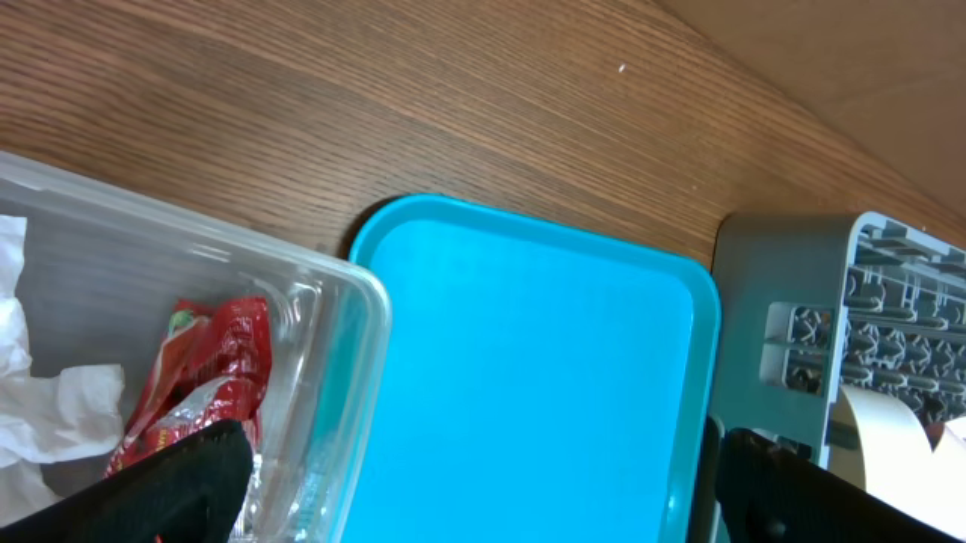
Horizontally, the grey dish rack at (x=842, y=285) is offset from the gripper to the right.
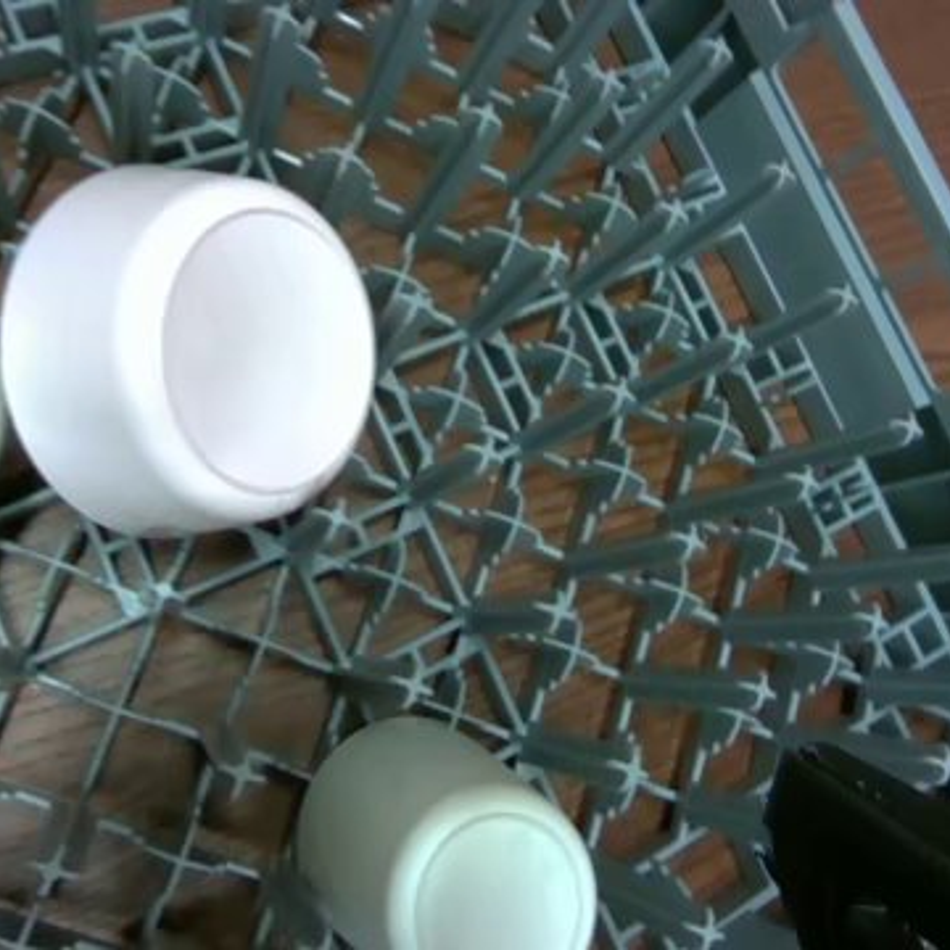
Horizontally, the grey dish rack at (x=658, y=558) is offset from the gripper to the right.
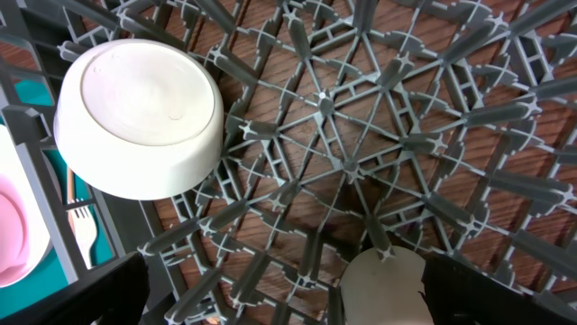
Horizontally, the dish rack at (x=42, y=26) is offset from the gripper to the left.
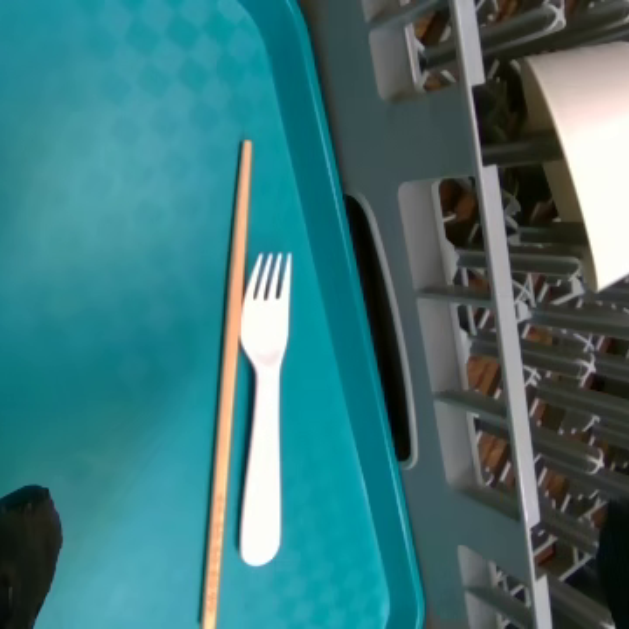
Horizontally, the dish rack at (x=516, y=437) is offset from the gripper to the right.
